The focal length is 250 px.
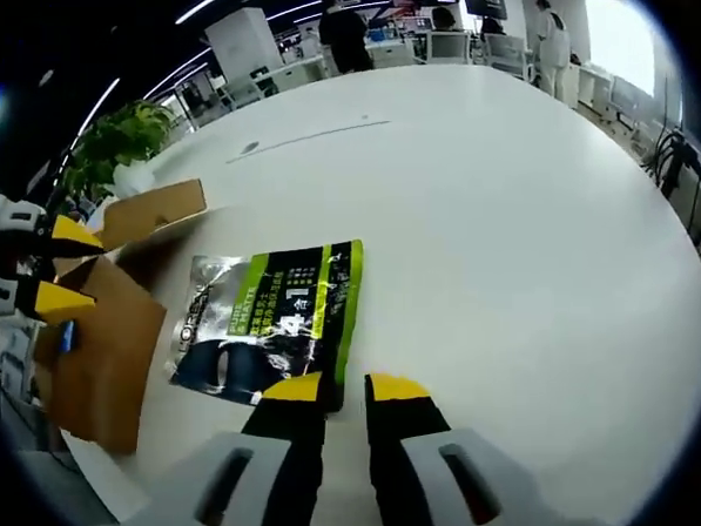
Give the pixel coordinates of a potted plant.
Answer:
[120, 135]

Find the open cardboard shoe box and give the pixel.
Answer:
[106, 346]

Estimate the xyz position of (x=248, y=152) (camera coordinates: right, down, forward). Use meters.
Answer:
(-0.181, -0.199, 0.384)

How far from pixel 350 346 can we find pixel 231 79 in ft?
18.833

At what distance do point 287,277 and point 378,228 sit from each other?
7.9 centimetres

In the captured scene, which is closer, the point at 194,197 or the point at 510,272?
the point at 510,272

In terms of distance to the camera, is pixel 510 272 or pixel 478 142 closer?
pixel 510 272

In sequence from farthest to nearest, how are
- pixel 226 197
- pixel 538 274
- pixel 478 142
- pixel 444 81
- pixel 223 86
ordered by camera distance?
pixel 223 86, pixel 444 81, pixel 226 197, pixel 478 142, pixel 538 274

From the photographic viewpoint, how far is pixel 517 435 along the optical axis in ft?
0.267

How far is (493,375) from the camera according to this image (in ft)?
0.349

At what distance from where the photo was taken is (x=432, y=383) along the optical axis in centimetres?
11.4

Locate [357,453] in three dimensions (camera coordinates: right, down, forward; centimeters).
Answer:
(0.4, 9.7, 9.9)

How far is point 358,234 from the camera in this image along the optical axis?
0.191m

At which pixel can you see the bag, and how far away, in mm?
(275, 319), 156 mm

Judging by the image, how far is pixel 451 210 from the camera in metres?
0.184

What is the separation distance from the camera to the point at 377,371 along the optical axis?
125 mm

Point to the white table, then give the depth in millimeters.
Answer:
(507, 211), 170 millimeters

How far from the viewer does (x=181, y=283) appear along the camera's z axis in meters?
0.212

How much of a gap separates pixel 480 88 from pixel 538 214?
1.408ft

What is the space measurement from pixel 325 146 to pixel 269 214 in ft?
0.453

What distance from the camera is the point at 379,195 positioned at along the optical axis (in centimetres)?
21.5
